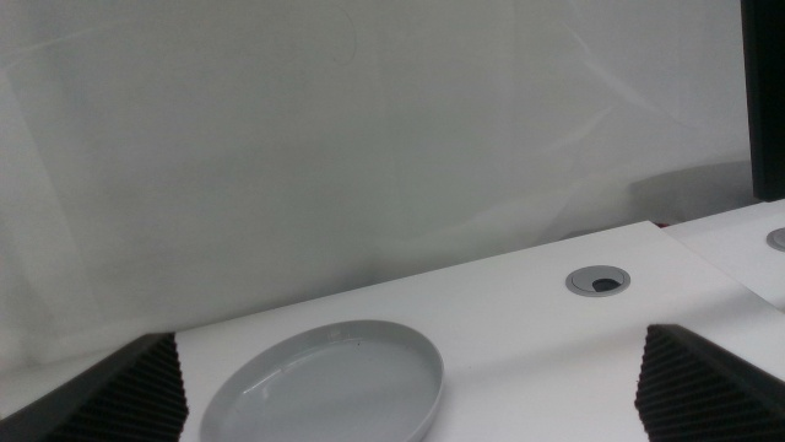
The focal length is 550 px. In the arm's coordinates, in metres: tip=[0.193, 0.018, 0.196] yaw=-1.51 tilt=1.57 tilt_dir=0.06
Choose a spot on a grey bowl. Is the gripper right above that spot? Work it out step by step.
Grey bowl: pixel (326, 381)
Where the gripper would land: below the picture
Offset right in the picture ~ -0.095 m
Offset up in the picture ~ 0.285 m
Picture right, in the arm's axes = (cos(yaw), sin(yaw)) = (cos(-1.51), sin(-1.51)) = (0.061, -0.998)
Picture up, in the arm's axes = (-sin(yaw), cos(yaw)) = (0.998, 0.061)
Move = offset right * picture right + offset up * picture up = -0.095 * (0.061, -0.998) + 0.285 * (0.998, 0.061) = (0.279, 0.112) m
Goal = tip + move = (0.193, 0.018) + (0.279, 0.112) = (0.472, 0.130) m
Length of the move = sqrt(0.279**2 + 0.112**2) = 0.301 m
Lined up (within 0.02 m)? 0.301 >= 0.02, so no
